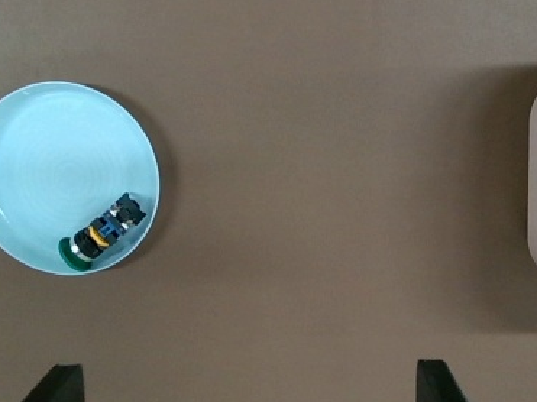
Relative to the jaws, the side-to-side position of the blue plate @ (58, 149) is 21.2 cm to the left.
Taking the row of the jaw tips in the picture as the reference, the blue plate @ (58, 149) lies above it.
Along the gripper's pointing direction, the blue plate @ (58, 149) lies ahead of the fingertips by 37.8 cm.
